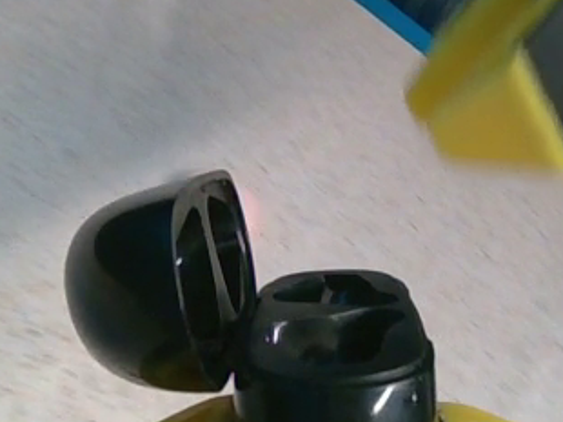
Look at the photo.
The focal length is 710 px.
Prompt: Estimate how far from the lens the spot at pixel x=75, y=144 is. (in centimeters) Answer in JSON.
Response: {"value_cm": 42}

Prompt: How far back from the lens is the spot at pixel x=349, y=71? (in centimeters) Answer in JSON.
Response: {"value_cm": 61}

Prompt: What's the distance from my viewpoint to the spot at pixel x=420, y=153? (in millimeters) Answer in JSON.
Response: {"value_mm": 573}

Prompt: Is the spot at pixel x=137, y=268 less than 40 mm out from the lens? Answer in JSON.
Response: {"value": false}

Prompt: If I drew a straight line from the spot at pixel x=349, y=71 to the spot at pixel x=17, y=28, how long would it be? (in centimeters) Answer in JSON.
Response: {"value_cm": 27}

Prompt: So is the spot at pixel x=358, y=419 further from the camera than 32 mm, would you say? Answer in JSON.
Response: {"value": true}

